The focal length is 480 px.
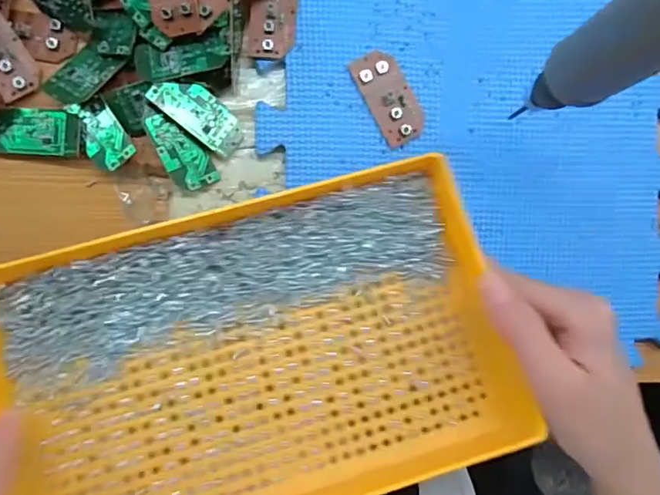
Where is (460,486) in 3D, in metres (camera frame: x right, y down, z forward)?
(0.092, 0.168, 0.346)

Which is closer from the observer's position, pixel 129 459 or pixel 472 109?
pixel 129 459

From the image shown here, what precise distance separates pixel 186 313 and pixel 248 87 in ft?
0.52

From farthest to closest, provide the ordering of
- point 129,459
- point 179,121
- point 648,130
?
point 648,130
point 179,121
point 129,459

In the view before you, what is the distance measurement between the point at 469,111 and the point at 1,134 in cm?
30.1

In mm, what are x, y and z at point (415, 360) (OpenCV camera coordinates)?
(45, 59, 256)

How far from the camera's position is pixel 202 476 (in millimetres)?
234

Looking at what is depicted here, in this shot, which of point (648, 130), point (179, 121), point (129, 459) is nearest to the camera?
point (129, 459)

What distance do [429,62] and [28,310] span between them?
0.28 meters

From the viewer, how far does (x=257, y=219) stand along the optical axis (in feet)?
0.83

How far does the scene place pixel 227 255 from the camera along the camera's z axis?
24.9cm

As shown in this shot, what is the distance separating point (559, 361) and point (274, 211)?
0.500 feet

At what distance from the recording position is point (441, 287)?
0.867 ft

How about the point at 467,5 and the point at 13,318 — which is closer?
the point at 13,318

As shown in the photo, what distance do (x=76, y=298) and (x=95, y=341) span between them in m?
0.02

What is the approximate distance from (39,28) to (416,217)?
0.874 ft

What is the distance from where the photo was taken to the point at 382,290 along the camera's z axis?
0.862ft

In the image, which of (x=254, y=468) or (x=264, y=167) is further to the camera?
(x=264, y=167)

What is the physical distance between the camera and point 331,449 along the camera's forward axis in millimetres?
242

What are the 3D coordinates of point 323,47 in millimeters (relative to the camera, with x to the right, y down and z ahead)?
(-4, -129, 312)

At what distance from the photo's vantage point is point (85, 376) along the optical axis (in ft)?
0.78

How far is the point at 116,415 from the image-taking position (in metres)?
0.24

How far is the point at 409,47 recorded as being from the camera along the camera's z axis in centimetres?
31.9
